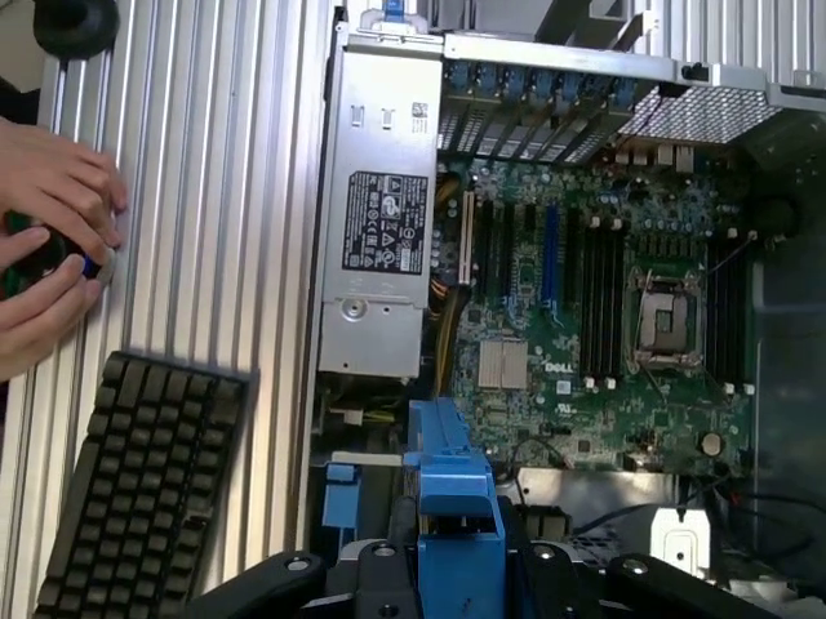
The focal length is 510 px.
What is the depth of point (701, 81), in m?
0.342
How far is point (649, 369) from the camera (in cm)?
47.6
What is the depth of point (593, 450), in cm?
46.9
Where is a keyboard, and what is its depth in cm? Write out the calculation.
Location: (145, 489)
Opposite edges: (71, 479), (211, 518)
Size in pixels = √((211 − 71)² + (518 − 479)²) = 145 px
Actual size ≈ 12.2 cm
Distance from the camera = focal length × actual size / size in pixels = 510 × 12.2 / 145 = 42.9 cm
